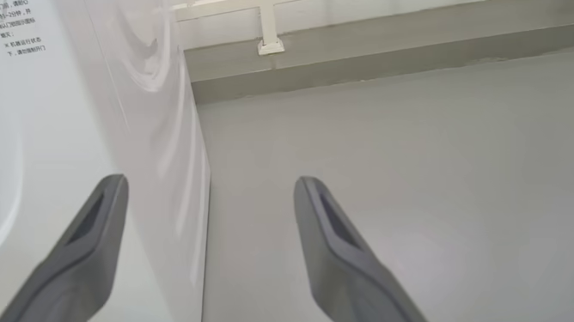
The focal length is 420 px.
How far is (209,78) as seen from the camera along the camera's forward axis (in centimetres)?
114.6

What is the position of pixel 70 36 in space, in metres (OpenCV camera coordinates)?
(-0.151, -0.088, 0.272)

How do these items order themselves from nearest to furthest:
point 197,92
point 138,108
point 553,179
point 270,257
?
point 138,108 < point 270,257 < point 553,179 < point 197,92

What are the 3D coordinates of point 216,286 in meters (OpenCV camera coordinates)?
(-0.112, 0.198, 0.661)

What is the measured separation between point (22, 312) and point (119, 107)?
312 mm

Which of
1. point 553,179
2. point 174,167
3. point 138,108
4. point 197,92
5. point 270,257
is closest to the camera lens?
point 138,108

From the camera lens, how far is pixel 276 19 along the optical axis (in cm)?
133.7

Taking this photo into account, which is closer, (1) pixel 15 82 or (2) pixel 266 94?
(1) pixel 15 82

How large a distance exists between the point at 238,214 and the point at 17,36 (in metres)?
0.572

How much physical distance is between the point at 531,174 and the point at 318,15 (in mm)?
784

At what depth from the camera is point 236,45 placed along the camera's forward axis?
1.318 meters

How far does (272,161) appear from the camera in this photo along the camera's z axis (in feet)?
3.015

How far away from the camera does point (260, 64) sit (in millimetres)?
1175

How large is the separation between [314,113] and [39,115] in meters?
0.817

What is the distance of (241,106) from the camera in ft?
3.757

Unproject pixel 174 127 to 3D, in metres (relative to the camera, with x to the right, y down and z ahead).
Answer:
(-0.158, -0.047, 0.572)

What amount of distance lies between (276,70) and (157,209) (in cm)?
78.4

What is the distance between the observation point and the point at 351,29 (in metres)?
1.318

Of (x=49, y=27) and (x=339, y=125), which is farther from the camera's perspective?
(x=339, y=125)

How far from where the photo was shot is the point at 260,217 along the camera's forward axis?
2.565 ft

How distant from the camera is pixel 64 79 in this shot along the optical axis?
28.3 cm

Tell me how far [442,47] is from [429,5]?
0.280m
